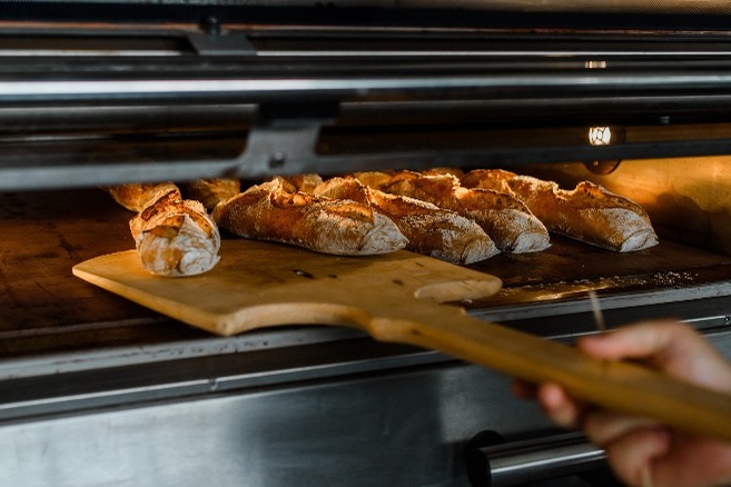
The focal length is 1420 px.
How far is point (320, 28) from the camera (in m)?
1.380
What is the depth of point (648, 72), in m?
1.367
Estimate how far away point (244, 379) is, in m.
1.382
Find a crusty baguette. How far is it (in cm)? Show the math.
Location: (574, 209)
Endpoints: (467, 174), (657, 238)
Apparent size = sqrt((657 - 467)^2 + (238 - 174)^2) = 200 px
Actual size: about 25.0 cm
Depth = focal length * actual size / apparent size = 1420 * 25.0 / 200 = 177.5 cm
